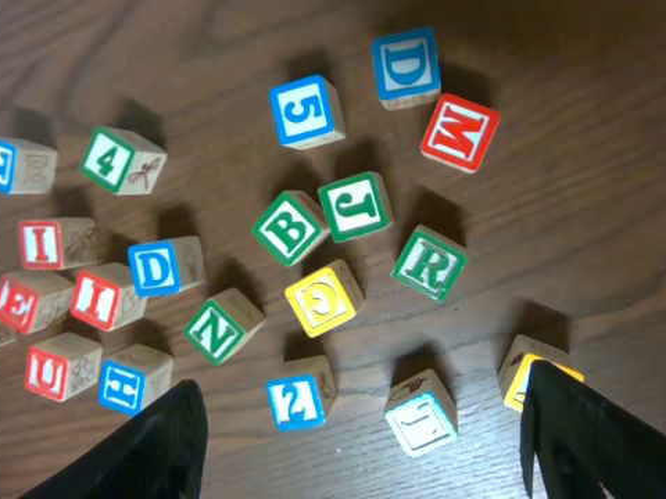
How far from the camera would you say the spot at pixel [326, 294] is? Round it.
24 cm
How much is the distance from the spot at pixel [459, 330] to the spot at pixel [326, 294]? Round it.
8 cm
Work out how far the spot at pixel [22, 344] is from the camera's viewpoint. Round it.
33 cm
